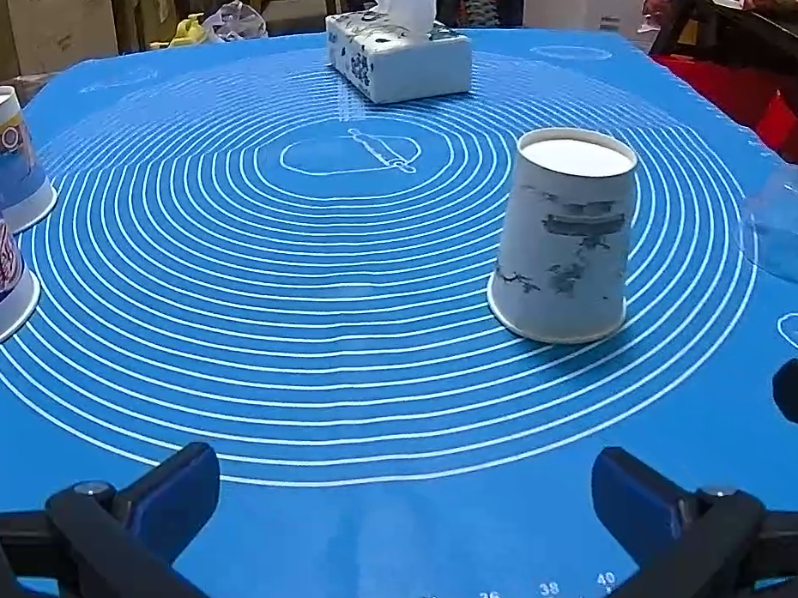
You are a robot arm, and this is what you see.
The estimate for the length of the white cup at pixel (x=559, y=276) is 9.8 cm.
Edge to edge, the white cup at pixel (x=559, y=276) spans 5.5 cm.
